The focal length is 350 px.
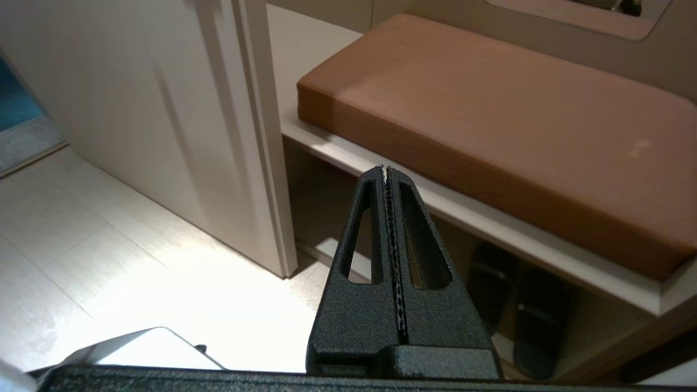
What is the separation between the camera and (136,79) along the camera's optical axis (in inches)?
26.73

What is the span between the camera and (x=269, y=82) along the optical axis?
0.55 metres

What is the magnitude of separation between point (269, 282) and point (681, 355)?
81.8 cm

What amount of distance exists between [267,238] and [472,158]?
502 millimetres

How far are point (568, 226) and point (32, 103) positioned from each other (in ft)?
6.11

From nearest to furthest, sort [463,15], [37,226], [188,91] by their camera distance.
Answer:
[188,91] → [463,15] → [37,226]

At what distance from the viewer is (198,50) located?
1.738ft

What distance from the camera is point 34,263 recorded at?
0.97 m

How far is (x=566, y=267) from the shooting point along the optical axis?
52.0 centimetres

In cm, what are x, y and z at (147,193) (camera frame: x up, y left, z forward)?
(1.9, 62.5, 109.3)

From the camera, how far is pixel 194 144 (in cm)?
72.5

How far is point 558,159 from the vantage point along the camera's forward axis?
1.775 feet

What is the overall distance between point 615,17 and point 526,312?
64.2cm

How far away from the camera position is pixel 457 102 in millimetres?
631

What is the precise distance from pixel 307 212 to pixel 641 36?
33.67 inches

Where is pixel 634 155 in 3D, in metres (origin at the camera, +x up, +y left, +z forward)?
(0.069, -0.456, 0.548)

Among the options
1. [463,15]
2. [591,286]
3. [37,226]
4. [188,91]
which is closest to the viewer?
[591,286]

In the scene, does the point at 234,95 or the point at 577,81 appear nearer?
the point at 234,95

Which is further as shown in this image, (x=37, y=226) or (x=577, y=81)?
(x=37, y=226)

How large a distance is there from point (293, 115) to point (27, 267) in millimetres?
886

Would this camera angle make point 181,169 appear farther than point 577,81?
Yes

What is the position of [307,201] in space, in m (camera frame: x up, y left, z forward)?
(-0.008, 0.121, 1.047)

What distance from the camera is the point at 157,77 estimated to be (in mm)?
635
